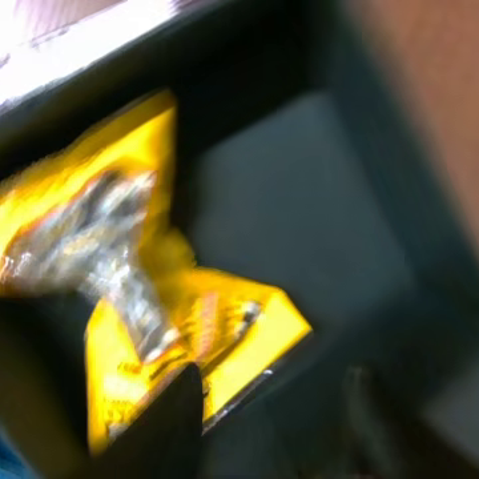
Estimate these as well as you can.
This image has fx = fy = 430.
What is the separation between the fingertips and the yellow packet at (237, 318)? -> 109 mm
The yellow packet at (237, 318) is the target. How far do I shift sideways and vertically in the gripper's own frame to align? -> left by 17 mm / down by 47 mm
